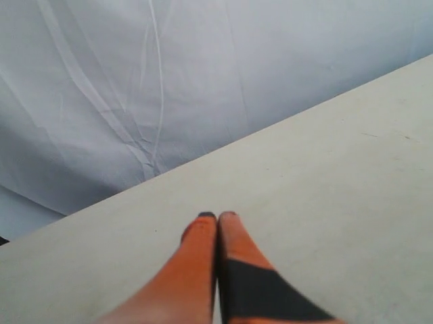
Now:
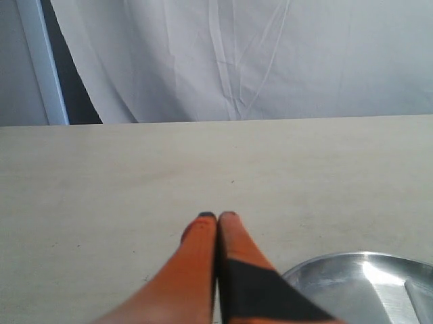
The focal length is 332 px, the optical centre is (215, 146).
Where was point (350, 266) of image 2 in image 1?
out of view
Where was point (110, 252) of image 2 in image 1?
out of view
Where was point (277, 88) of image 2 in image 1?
[178, 114]
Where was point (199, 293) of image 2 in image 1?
on the gripper
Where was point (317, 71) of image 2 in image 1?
[215, 84]
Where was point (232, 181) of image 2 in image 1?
hidden
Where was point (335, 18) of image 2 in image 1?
[214, 25]
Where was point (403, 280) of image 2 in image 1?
out of view
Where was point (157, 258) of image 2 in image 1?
out of view
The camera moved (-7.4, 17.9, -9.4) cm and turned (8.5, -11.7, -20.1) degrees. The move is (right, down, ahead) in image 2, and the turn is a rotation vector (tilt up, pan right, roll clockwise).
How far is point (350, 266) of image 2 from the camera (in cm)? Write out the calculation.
Same point in image 1: out of view, so can't triangulate
Depth ≈ 35.2 cm
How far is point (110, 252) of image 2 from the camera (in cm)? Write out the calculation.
Same point in image 1: out of view, so can't triangulate
Depth ≈ 36.6 cm
